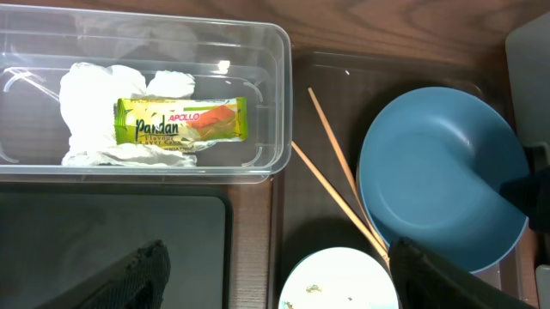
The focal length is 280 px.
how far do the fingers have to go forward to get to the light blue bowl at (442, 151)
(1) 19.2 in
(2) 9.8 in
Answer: (2)
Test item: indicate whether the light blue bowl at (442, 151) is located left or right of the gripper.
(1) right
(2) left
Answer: (1)
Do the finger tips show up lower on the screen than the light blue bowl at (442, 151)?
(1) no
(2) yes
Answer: (2)
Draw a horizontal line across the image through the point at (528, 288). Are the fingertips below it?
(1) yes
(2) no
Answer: (2)
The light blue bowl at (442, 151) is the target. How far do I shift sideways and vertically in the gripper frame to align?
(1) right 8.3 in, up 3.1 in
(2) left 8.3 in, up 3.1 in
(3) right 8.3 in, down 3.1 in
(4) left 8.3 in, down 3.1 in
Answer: (3)
